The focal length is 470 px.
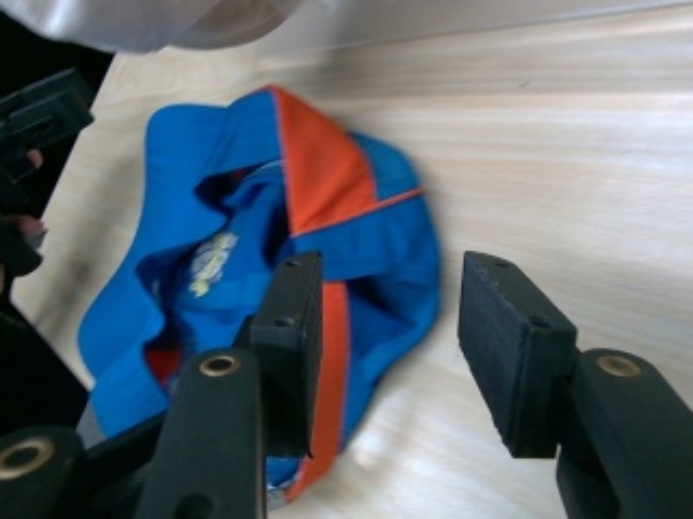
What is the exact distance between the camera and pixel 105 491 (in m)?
0.06

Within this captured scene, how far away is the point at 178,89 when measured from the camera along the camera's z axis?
379mm

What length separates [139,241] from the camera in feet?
1.06

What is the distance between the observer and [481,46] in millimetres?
200

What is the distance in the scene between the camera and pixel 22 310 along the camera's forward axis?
449 mm

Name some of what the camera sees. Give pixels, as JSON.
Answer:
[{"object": "blue cap", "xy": [219, 249]}]

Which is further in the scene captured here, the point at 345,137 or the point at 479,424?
the point at 345,137

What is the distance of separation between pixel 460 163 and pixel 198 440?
0.16 meters

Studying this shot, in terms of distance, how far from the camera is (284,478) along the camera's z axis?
0.17m

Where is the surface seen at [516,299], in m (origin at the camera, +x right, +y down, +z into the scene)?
(0.029, 0.007, 0.079)

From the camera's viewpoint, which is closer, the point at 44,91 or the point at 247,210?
the point at 247,210

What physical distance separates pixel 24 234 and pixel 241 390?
14.04 inches

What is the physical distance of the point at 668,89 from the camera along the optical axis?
148 mm

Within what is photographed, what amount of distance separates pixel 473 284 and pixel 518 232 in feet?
0.26

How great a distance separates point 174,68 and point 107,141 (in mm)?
105

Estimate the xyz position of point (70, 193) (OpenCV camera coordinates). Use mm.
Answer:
(-273, -65, 466)

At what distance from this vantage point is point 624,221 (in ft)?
0.47

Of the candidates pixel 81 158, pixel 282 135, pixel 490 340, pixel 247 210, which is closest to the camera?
pixel 490 340
